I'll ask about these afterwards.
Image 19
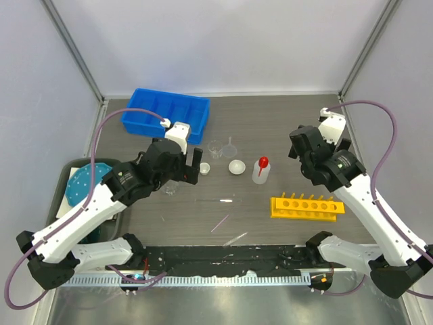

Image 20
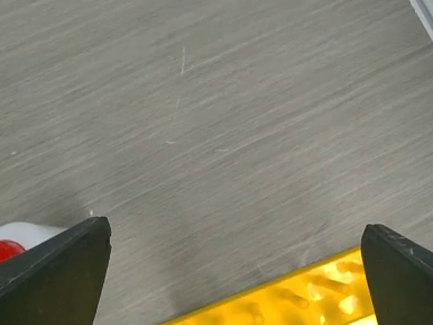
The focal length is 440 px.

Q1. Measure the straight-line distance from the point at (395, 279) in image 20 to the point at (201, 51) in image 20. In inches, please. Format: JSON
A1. {"result_in": 13.9}

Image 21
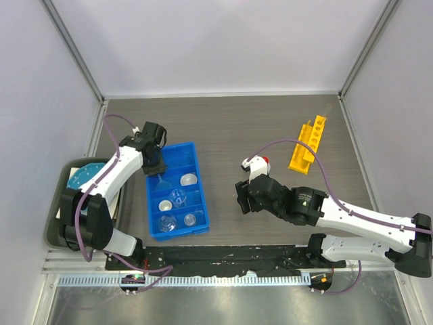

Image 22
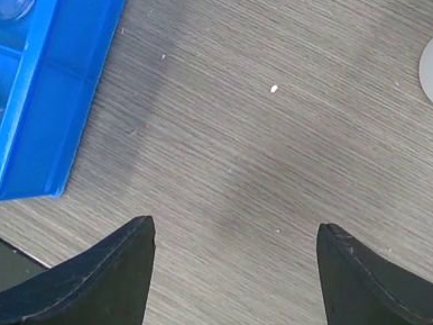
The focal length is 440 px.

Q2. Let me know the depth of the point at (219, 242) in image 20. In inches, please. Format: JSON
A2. {"result_in": 15.6}

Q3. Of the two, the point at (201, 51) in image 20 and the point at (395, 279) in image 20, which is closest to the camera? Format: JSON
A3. {"result": "point at (395, 279) in image 20"}

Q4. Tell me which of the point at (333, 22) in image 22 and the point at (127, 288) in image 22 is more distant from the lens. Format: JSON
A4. {"result": "point at (333, 22) in image 22"}

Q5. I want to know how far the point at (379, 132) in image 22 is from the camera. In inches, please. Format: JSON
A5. {"result_in": 11.4}

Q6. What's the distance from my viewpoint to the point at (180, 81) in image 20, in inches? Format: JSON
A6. {"result_in": 16.7}

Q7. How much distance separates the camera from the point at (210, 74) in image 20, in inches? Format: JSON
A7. {"result_in": 16.8}

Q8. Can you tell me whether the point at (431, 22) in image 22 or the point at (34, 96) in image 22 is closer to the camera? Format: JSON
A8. {"result": "point at (34, 96) in image 22"}

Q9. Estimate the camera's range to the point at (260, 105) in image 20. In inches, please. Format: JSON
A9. {"result_in": 16.6}

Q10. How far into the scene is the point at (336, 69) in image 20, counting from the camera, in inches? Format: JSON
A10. {"result_in": 16.9}

